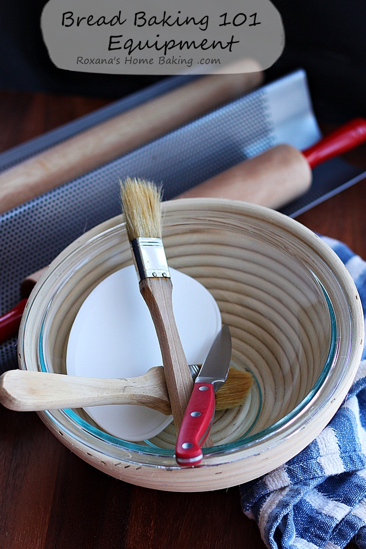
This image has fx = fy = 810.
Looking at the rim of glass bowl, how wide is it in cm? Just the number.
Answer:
18.3
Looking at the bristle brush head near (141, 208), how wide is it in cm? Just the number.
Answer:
3.1
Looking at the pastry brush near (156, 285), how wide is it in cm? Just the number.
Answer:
2.4
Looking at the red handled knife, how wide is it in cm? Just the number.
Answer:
1.7
